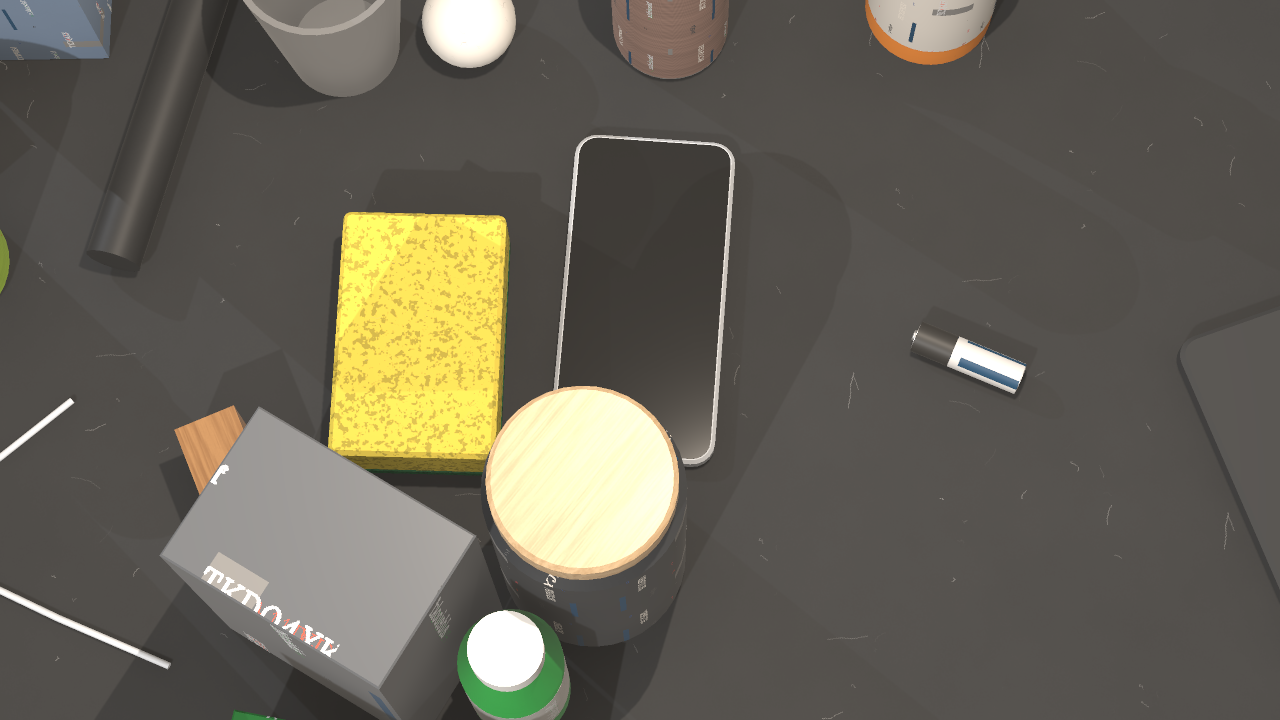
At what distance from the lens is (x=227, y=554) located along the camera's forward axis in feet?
3.065

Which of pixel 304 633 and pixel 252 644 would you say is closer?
pixel 304 633

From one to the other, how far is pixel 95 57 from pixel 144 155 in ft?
0.227

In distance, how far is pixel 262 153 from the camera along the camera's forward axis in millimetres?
1146

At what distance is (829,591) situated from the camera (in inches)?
42.77

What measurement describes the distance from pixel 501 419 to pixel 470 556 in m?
0.165

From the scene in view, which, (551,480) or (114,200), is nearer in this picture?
(551,480)

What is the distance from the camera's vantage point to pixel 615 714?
42.23 inches

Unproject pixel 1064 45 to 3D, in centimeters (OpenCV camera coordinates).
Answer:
(19.6, -14.5, 115.6)

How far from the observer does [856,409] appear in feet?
3.638

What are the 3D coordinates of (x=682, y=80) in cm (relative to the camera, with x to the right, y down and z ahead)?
(2.0, -12.9, 115.3)

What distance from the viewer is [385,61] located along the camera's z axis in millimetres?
1134

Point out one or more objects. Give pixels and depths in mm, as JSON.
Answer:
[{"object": "ball", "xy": [469, 30], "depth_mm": 1120}, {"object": "box", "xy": [334, 571], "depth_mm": 932}]

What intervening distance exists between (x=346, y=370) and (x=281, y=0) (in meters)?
0.178

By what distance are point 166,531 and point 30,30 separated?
236 millimetres

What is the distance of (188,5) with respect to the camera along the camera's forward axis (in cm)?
113.9

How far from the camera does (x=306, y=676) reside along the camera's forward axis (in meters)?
1.079

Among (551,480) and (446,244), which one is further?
(446,244)
